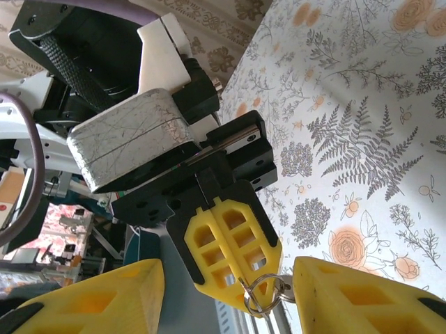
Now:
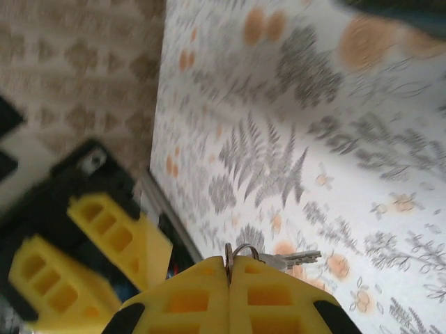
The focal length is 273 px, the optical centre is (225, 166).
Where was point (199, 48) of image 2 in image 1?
[329, 9]
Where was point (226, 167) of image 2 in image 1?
[312, 138]
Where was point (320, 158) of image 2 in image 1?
[433, 170]
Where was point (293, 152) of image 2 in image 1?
[401, 153]
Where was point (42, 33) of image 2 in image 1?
out of view
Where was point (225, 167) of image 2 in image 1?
[312, 138]
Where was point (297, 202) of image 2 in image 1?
[386, 200]
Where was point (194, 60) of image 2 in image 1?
[316, 20]
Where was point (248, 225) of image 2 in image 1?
[316, 199]
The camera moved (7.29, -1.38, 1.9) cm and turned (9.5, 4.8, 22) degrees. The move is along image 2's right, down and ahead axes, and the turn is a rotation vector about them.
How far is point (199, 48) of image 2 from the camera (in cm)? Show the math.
Match in image 1: (329, 9)
Lens distortion: small
With the camera's turn undone = (329, 9) rotated by (-9.5, -4.8, -22) degrees = (246, 46)
Shift in x = 246 − 199 = 47 px
Pixels from centre = 246 − 225 = 21 px
Depth = (focal length × move right − pixels from centre × move ahead) / shift = (273 × 7.29 − 21 × 1.9) / 47 = (1990.17 − 39.9) / 47 = 1950.27 / 47 = 41.5 cm
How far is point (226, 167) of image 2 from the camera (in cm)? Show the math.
Match in image 1: (312, 138)
Lens distortion: small
With the camera's turn undone = (312, 138) rotated by (-9.5, -4.8, -22) degrees = (279, 157)
Shift in x = 279 − 226 = 53 px
Pixels from centre = 279 − 225 = 54 px
Depth = (focal length × move right − pixels from centre × move ahead) / shift = (273 × 7.29 − 54 × 1.9) / 53 = (1990.17 − 102.6) / 53 = 1887.57 / 53 = 35.6 cm
